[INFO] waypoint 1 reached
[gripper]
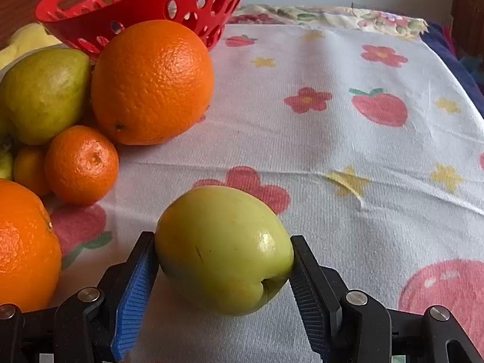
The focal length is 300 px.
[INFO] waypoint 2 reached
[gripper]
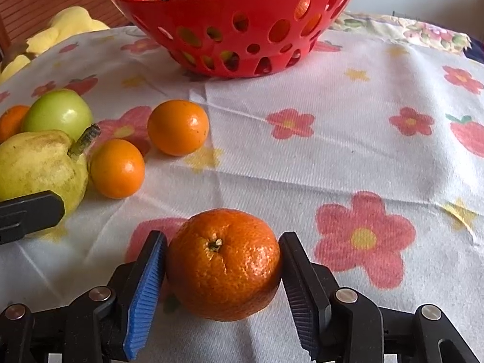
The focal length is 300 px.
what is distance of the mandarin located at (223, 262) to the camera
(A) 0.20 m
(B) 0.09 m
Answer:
(B)
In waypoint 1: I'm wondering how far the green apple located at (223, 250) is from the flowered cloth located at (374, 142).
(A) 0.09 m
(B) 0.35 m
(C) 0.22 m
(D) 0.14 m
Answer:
(D)
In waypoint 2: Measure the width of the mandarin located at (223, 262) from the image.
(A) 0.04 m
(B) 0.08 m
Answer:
(A)
